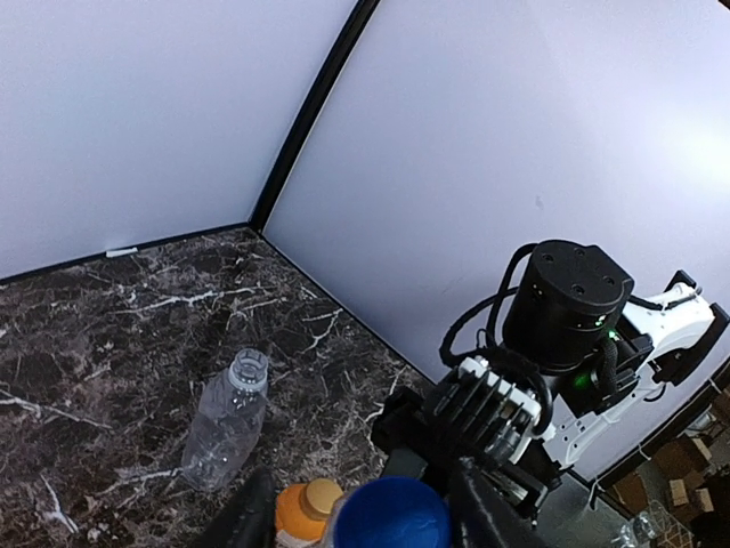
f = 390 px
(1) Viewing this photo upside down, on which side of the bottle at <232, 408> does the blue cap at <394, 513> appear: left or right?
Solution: Left
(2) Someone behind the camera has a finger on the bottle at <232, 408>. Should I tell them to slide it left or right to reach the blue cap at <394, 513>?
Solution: Right
